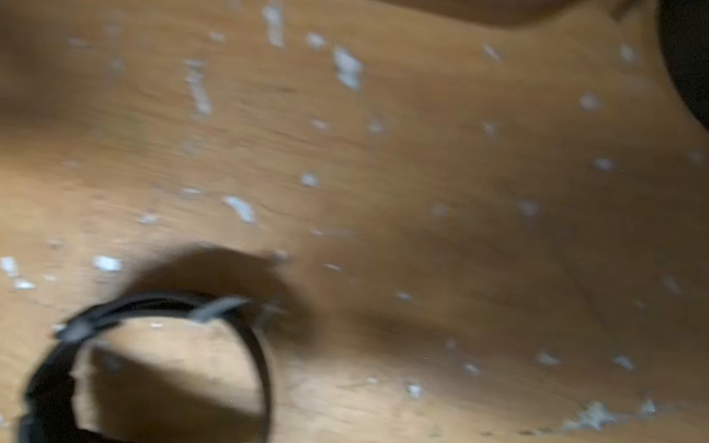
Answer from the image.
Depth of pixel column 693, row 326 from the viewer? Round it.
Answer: 15 centimeters
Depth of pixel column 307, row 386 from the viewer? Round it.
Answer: 15 centimeters
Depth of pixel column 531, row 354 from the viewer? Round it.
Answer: 15 centimeters
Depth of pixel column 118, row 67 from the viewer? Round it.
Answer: 14 centimeters
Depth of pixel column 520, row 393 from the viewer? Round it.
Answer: 15 centimeters
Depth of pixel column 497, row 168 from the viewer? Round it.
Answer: 15 centimeters
